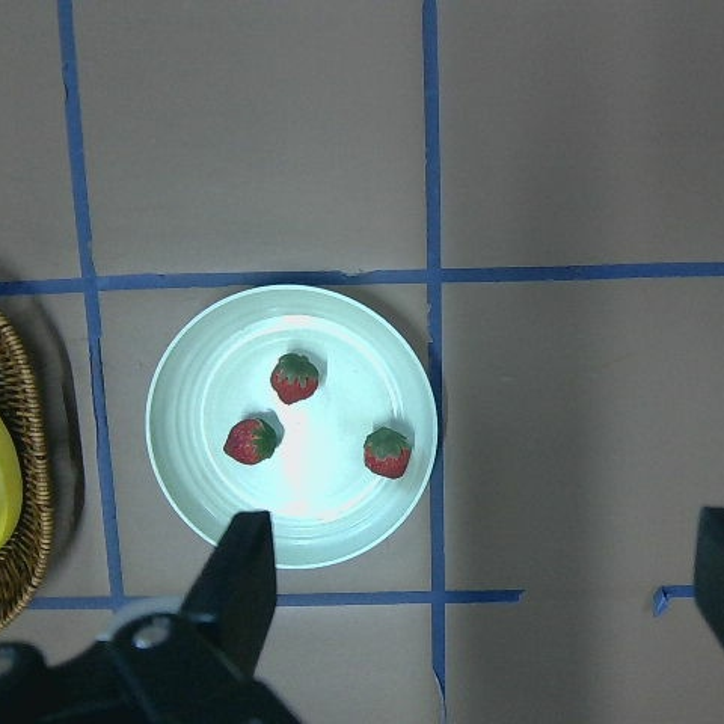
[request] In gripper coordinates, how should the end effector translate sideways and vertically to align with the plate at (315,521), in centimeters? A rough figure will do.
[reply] left by 10 centimeters, down by 15 centimeters
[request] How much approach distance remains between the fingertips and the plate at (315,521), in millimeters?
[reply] 323 millimeters
